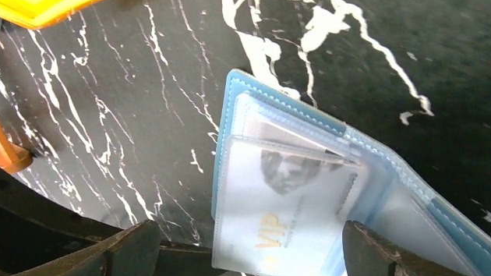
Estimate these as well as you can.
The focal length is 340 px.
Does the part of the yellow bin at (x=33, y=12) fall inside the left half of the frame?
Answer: Yes
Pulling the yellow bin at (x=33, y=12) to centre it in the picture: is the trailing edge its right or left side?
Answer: Left
